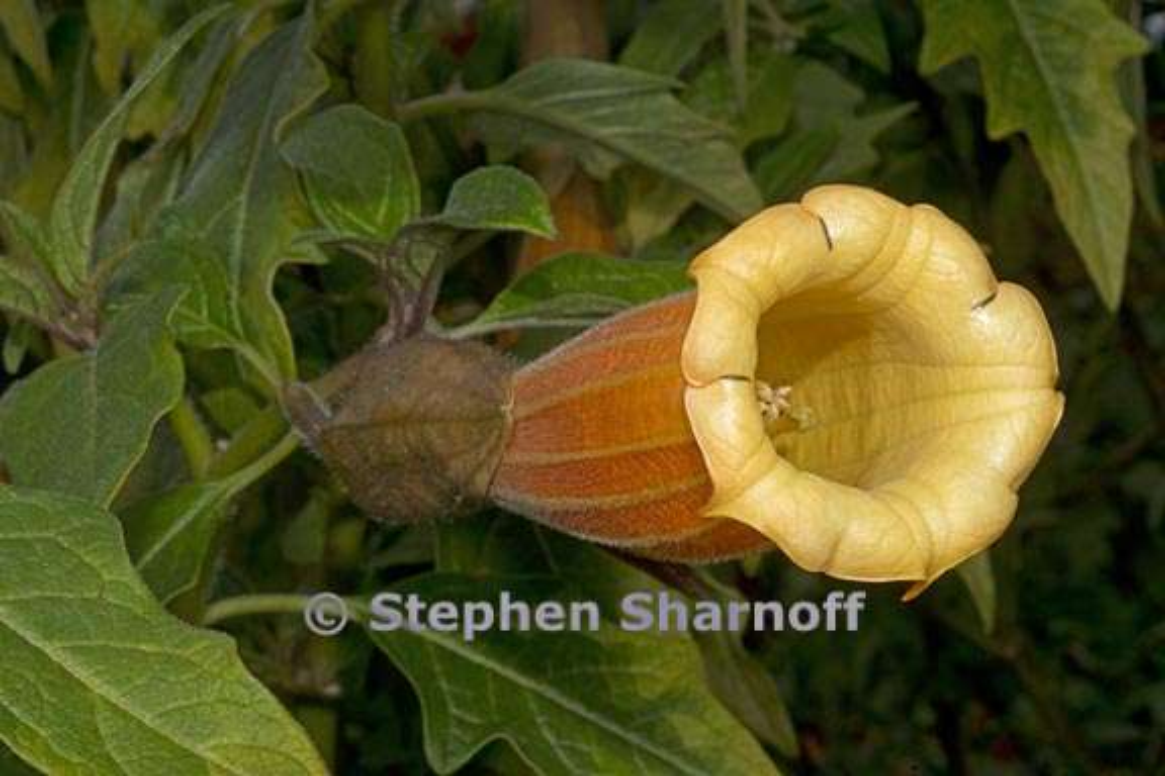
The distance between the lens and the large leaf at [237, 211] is 71.3 centimeters.
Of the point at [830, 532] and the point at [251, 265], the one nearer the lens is the point at [830, 532].
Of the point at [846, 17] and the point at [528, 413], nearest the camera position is the point at [528, 413].
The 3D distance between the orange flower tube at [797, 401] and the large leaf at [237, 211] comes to 13.6 centimeters.
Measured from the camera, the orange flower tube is 64.4 centimeters away.
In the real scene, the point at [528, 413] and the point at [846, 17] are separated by 27.4 centimeters, point to point.
